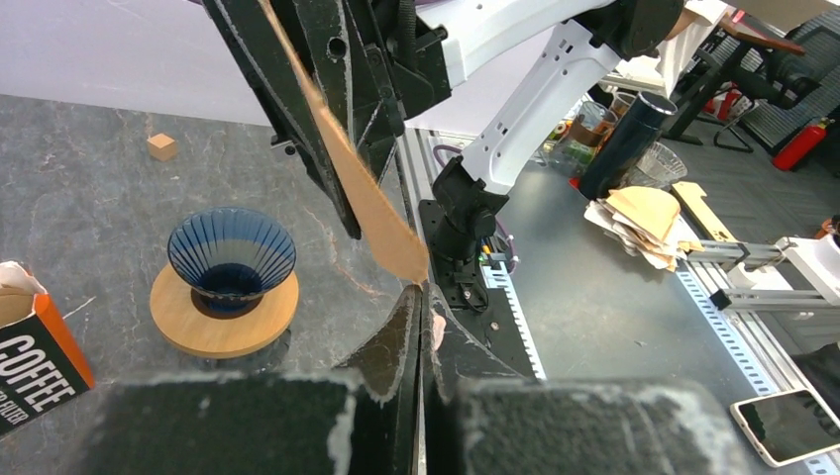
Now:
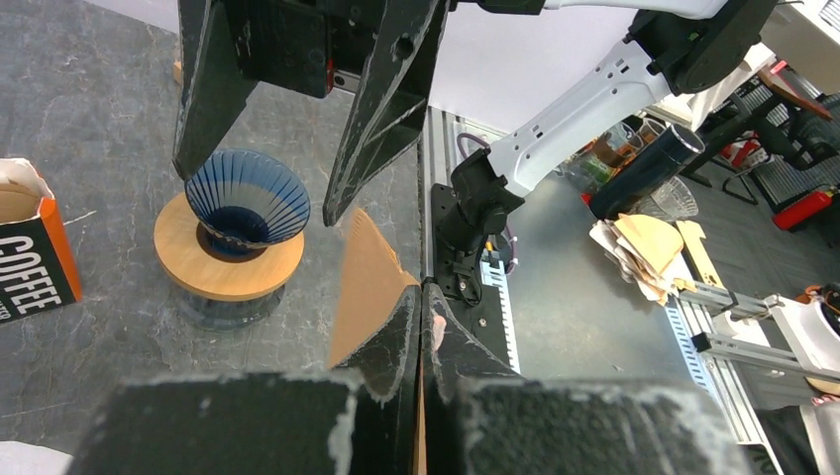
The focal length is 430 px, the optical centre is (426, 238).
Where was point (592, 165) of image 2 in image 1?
[574, 149]
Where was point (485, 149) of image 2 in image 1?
[458, 157]
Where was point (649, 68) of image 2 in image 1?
[592, 42]
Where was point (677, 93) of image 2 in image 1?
[627, 59]
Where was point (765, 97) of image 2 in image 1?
[734, 46]
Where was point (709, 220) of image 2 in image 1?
[708, 177]
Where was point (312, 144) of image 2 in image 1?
[294, 188]
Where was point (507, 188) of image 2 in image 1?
[487, 189]
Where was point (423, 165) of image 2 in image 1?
[406, 185]
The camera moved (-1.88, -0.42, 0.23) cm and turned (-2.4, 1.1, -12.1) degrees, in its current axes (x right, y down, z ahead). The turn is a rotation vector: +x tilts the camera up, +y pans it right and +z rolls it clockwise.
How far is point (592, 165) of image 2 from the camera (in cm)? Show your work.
In image 1: (574, 149)
Lens distortion: small
Corrected for the turn = (574, 149) rotated by (2.4, -1.1, 12.1) degrees = (583, 163)
Shift in x = 583 - 592 = -9 px, too small to triangulate
Depth by eye: about 85.6 cm
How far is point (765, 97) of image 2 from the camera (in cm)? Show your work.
In image 1: (734, 46)
Lens distortion: small
Corrected for the turn = (734, 46) rotated by (2.4, -1.1, 12.1) degrees = (762, 96)
Shift in x = 762 - 765 = -3 px, too small to triangulate
Depth by eye: about 304.4 cm
